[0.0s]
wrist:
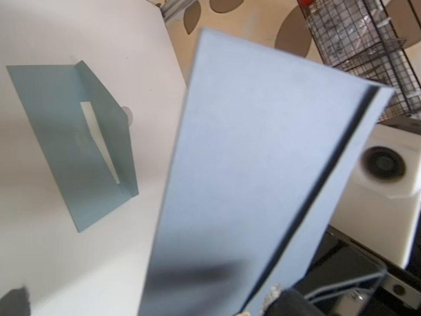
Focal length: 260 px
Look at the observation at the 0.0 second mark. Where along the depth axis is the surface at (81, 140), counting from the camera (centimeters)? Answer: 34.6
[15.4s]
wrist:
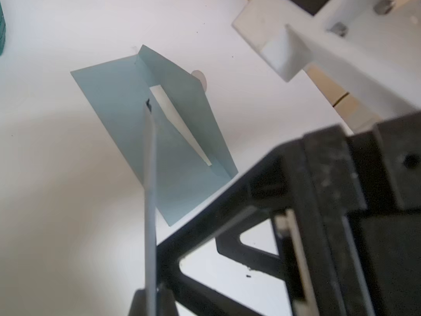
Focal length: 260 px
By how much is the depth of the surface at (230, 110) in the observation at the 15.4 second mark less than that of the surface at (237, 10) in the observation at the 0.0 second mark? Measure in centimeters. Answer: 30.5
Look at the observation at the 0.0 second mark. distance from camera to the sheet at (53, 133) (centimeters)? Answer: 31.1
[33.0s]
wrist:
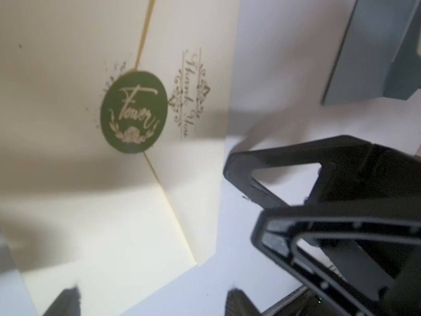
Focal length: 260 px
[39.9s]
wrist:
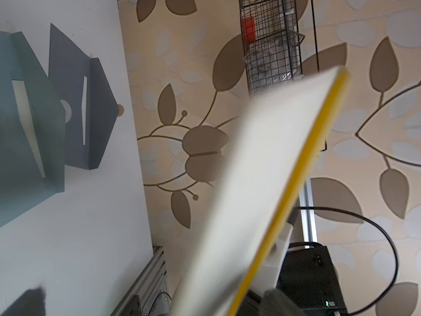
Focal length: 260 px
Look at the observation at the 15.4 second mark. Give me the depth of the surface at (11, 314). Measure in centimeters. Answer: 17.2
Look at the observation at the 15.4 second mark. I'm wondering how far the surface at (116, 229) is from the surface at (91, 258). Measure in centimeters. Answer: 3.4
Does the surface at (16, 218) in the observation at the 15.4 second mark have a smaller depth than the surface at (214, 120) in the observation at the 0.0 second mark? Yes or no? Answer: no
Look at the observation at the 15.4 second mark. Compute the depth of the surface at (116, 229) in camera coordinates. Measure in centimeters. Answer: 24.2
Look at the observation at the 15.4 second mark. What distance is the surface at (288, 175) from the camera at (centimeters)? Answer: 9.5
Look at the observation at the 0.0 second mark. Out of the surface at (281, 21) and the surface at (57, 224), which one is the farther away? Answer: surface at (281, 21)
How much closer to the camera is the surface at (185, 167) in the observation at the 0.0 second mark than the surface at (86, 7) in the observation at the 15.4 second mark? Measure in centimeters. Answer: 30.3
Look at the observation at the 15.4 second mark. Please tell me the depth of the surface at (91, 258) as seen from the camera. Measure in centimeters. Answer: 22.0
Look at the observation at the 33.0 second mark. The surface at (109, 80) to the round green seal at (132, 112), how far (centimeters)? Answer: 1.6
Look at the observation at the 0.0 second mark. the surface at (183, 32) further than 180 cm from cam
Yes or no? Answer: no
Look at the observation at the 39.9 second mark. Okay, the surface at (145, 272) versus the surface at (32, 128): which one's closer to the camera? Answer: surface at (32, 128)
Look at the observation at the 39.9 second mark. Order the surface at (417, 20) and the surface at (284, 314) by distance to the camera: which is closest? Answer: surface at (284, 314)
